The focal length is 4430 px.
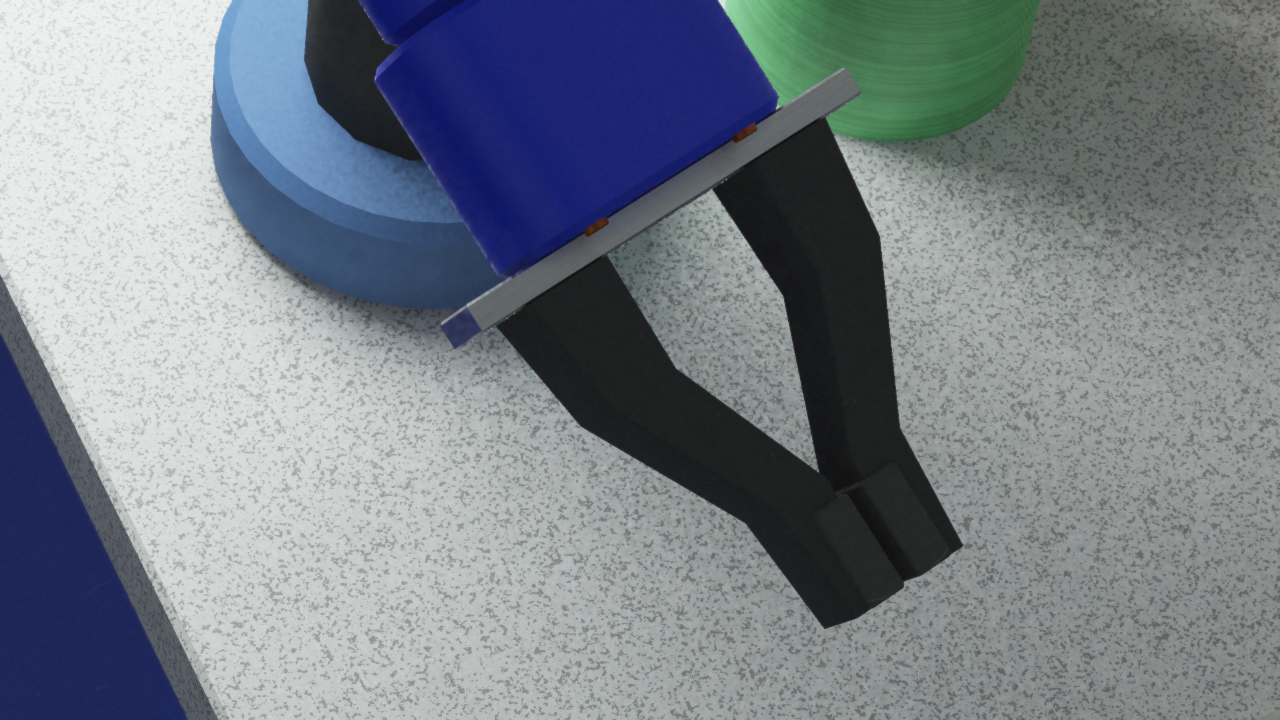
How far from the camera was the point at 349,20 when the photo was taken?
1087 mm

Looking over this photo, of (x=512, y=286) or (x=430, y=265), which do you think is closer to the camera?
(x=512, y=286)

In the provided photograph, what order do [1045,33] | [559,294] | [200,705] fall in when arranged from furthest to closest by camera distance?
[1045,33]
[200,705]
[559,294]

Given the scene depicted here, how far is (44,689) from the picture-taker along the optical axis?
198.5 cm

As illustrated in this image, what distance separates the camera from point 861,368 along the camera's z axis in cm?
81.4

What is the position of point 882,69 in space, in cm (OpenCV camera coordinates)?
(6.3, -7.6, 115.8)

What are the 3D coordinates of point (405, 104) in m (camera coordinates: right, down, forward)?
(-0.043, -0.047, 0.810)

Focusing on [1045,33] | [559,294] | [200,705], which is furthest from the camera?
[1045,33]

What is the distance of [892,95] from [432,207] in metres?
0.136

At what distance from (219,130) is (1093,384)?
0.234 metres

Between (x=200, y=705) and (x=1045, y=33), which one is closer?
(x=200, y=705)

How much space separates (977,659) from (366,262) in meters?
0.183

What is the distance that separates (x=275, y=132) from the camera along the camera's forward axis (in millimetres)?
1117

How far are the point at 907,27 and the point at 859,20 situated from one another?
0.041ft

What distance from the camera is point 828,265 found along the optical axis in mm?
815

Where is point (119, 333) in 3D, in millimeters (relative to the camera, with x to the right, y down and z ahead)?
(-132, -7, 1118)

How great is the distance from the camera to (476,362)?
112.5 cm

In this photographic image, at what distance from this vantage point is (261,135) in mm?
1116

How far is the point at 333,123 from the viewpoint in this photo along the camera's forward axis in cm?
112.0

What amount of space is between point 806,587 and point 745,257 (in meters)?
0.343

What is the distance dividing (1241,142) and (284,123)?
10.38 inches

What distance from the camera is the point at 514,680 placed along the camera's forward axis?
1071mm
